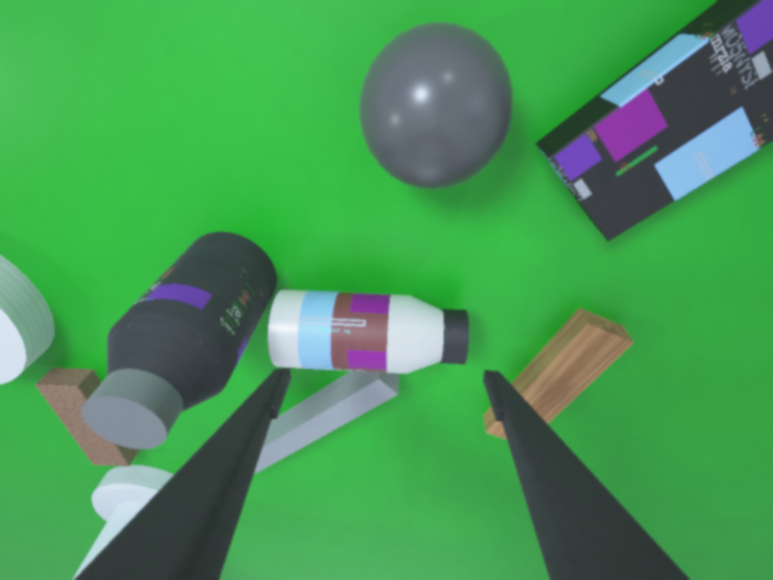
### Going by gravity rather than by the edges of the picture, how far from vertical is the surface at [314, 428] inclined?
90°

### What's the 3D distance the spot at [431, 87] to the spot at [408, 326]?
11.3 cm

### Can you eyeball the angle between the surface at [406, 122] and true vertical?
67°

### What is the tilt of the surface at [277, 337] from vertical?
64°

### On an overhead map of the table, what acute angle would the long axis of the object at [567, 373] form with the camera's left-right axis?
67°

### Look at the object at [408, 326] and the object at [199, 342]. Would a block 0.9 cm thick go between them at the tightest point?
Nope

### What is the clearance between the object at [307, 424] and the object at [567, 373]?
7.3 cm

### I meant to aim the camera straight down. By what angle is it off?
35°

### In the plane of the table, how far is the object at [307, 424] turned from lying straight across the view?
42°

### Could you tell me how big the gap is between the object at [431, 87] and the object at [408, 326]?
6.7 cm

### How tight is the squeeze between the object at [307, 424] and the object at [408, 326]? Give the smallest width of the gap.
1.3 cm

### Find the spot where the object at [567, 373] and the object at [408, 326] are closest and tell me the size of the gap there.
5.3 cm

